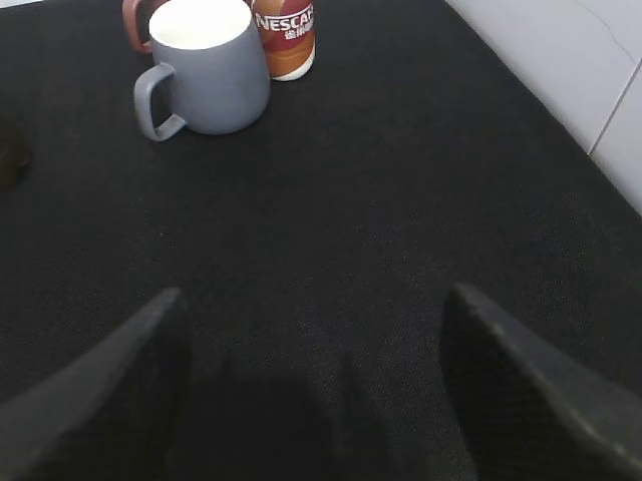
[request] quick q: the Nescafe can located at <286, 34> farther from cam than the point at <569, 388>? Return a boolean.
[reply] true
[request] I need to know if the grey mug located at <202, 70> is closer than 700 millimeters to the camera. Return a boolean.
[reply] true
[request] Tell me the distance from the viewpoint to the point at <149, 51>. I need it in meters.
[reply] 0.414 meters
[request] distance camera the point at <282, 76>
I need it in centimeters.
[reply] 39.6 centimeters
